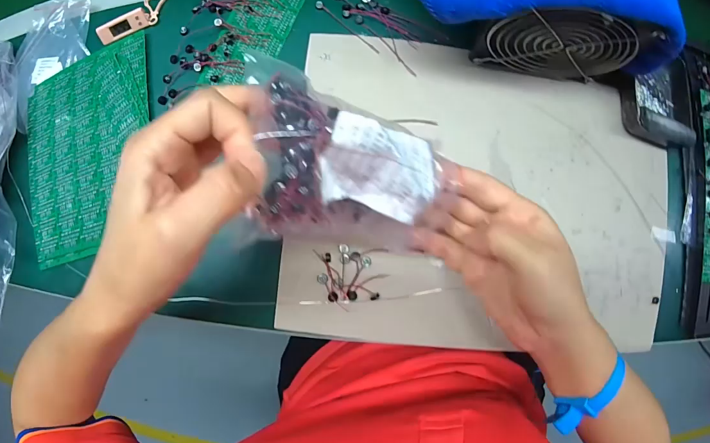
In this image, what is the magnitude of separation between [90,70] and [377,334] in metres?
0.352

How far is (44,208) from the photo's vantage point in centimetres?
28.7

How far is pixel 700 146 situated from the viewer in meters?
0.281

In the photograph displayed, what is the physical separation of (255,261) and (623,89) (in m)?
0.366

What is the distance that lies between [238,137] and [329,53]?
0.549ft

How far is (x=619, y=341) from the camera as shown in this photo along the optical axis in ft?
0.933

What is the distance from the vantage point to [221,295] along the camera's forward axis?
1.001 feet

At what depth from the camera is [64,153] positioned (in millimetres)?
290

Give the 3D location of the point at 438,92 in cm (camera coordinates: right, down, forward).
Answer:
(6.6, -10.1, 29.4)

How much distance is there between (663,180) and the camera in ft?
0.955

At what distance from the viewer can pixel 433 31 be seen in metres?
0.296

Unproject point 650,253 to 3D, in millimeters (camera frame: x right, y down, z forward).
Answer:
(273, 25, 288)

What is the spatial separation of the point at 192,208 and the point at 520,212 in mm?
176

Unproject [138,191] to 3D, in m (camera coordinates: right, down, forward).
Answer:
(-0.085, -0.013, 0.139)

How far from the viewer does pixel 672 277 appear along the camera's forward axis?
28.7 centimetres

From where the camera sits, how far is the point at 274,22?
0.981 feet

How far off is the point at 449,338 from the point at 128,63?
0.357m
